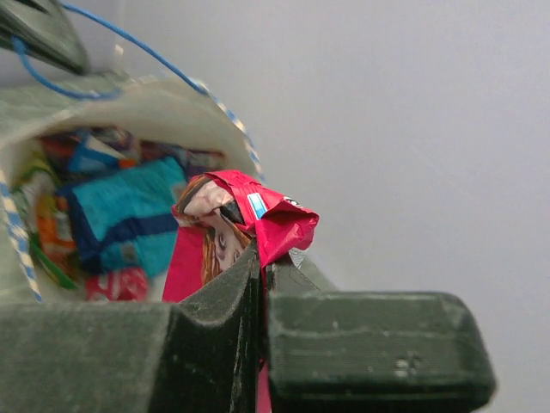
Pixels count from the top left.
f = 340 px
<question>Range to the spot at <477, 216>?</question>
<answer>It's 44.4 cm away.</answer>
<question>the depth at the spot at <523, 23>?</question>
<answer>Around 34.2 cm.</answer>
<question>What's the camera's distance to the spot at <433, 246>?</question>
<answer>About 50.1 cm from the camera.</answer>
